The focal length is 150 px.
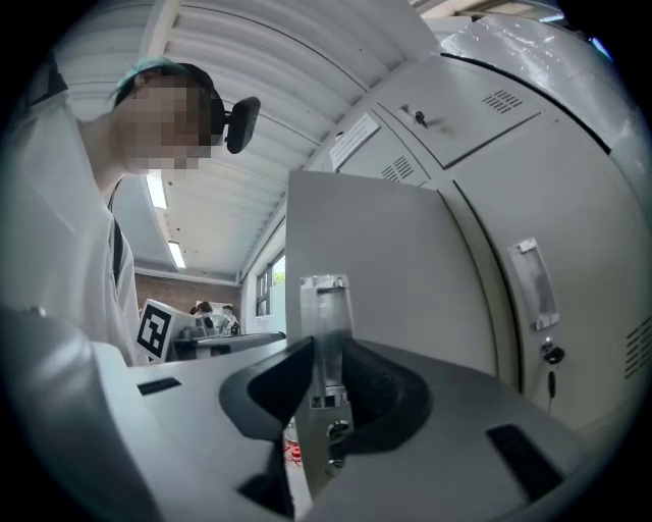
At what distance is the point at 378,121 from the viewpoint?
0.361 m

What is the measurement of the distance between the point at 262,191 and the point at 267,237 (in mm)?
877

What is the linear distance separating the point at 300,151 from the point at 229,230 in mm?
1935

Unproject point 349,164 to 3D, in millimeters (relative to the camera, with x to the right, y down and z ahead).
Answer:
(67, -310, 440)

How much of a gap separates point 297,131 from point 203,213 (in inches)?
76.62

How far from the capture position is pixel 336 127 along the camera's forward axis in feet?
4.169

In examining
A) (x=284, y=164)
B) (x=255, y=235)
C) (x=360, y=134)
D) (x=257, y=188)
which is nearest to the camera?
(x=360, y=134)

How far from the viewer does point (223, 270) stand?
3.909m

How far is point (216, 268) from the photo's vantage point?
12.302 feet

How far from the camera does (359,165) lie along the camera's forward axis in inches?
15.93

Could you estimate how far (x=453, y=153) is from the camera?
19.6 cm

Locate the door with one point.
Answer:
[398, 274]

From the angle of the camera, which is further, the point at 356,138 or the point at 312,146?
the point at 312,146

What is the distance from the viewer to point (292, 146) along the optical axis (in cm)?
144.0

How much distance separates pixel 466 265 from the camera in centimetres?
16.4

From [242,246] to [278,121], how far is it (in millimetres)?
2542

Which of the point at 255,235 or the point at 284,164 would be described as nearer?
the point at 284,164

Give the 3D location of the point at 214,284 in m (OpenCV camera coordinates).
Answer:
(-3.246, 0.659, 3.741)
